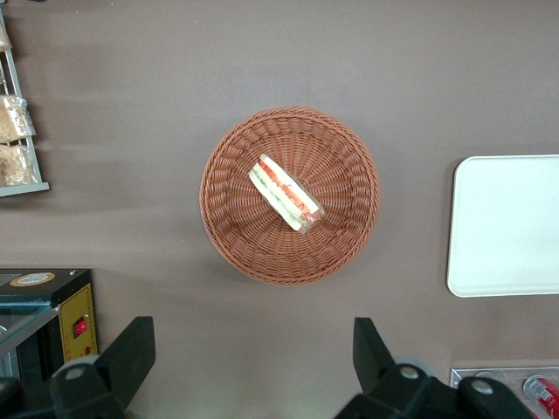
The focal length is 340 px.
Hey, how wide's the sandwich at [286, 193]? Approximately 5.2 cm
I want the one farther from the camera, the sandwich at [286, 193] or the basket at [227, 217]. The basket
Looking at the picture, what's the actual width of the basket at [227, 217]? Approximately 29.0 cm
